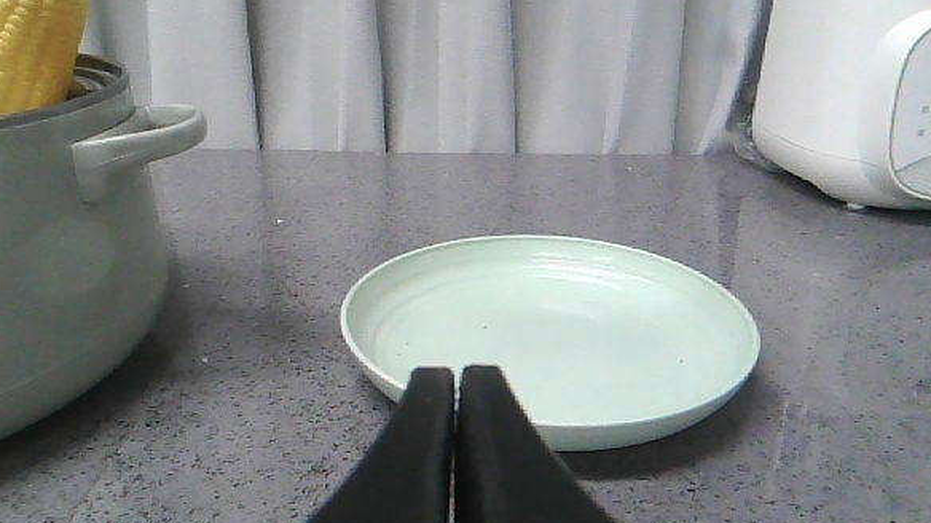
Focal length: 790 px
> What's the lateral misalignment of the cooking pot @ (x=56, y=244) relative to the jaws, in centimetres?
Probably 15.3 centimetres to the left.
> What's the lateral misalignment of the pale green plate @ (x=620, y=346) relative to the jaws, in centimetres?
Probably 8.4 centimetres to the right.
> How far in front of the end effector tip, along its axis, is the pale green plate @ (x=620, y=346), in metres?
Roughly 0.249 metres ahead of the tips.
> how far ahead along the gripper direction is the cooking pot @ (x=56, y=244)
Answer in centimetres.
About 18.5 centimetres along the axis.
